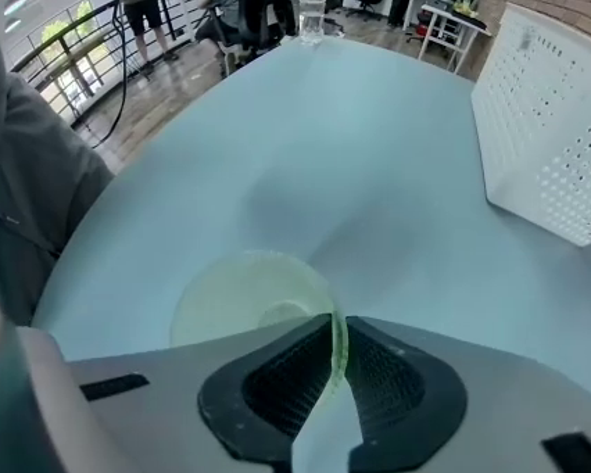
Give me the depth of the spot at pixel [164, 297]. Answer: 0.196 meters
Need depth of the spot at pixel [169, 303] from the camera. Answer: 0.193 meters
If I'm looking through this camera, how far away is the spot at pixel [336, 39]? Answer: 0.414 meters
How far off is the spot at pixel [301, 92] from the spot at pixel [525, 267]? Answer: 0.418 meters
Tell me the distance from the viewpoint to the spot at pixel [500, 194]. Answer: 0.179 meters
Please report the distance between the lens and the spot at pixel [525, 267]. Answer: 0.161 meters
